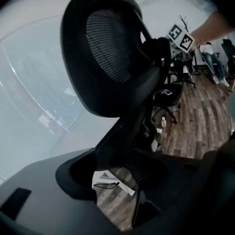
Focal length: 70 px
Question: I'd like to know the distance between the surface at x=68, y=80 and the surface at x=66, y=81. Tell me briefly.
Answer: ~2.9 centimetres

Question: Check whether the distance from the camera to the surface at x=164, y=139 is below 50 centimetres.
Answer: no

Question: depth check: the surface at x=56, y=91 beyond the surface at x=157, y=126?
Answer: no

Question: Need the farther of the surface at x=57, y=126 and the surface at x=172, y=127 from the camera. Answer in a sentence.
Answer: I'd go with the surface at x=172, y=127.

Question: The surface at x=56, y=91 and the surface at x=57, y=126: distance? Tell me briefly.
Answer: approx 34.3 centimetres

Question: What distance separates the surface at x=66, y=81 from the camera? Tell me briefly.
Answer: Approximately 55.1 centimetres.

